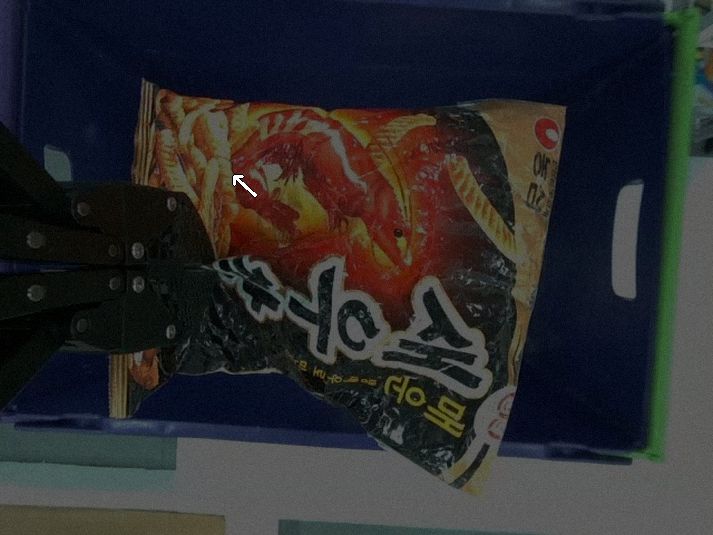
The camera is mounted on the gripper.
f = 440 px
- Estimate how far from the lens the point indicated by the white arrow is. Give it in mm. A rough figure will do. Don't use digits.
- one hundred seventy-five millimetres
